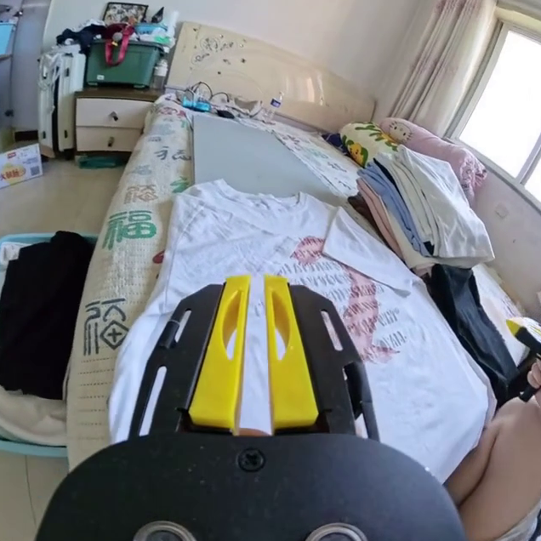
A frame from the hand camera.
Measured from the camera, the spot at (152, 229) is 42.5 centimetres away.
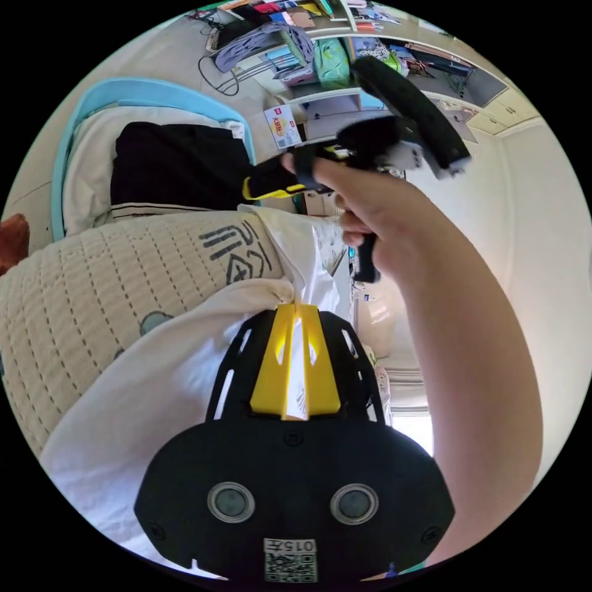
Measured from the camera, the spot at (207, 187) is 33.8 centimetres away.
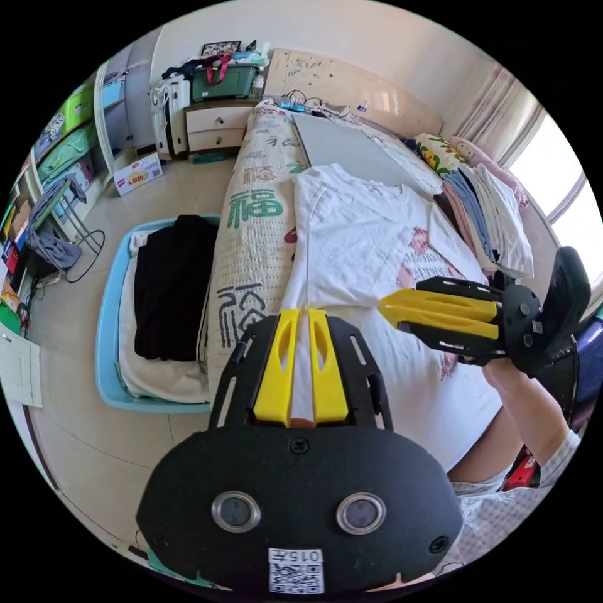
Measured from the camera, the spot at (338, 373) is 7.7 centimetres away.
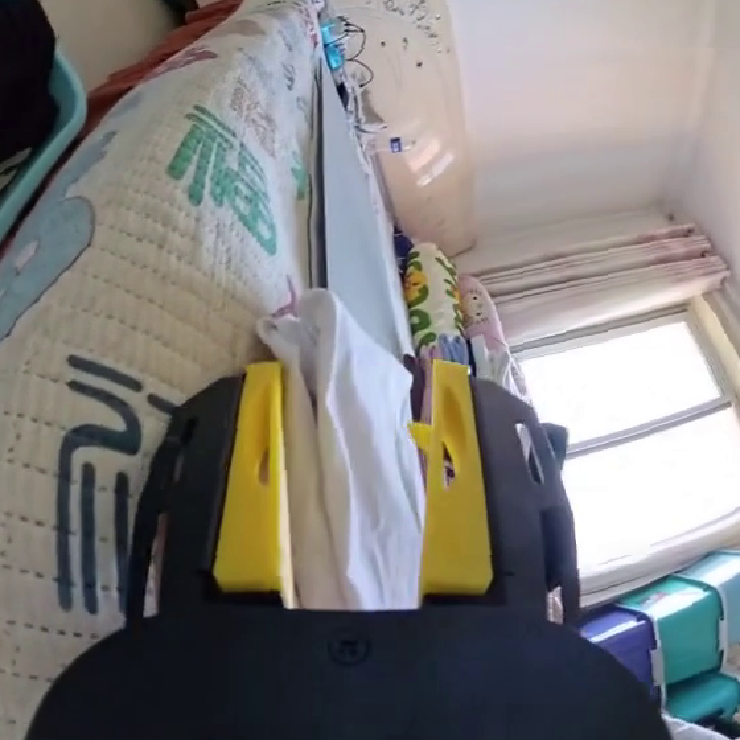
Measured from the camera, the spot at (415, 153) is 231.5 centimetres away.
